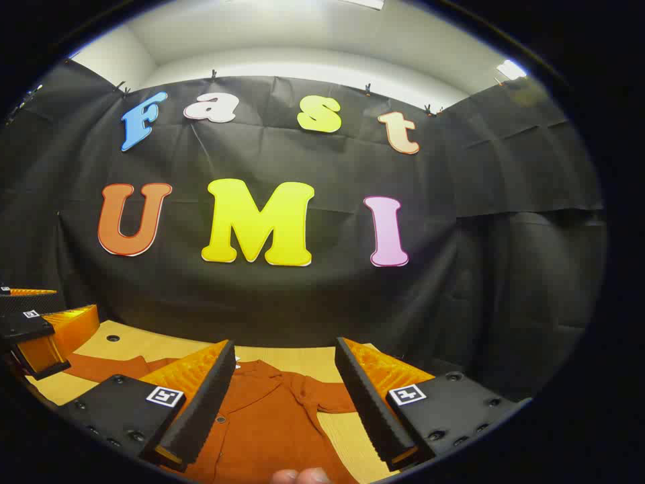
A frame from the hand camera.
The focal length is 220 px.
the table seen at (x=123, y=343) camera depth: 41.2 cm
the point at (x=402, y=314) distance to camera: 82.5 cm
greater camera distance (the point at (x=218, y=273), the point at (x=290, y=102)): The point at (x=290, y=102)
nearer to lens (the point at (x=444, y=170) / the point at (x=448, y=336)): The point at (x=448, y=336)
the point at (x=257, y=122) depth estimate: 72.2 cm
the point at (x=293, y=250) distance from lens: 69.7 cm
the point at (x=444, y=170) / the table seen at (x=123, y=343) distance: 167.5 cm
